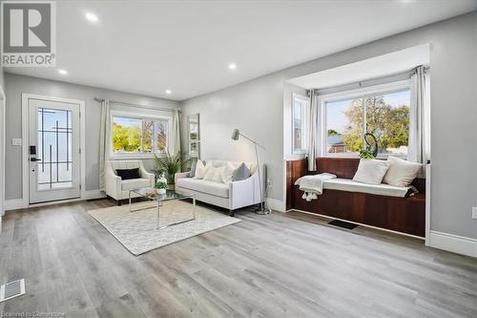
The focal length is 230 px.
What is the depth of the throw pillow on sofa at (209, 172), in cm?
506.6
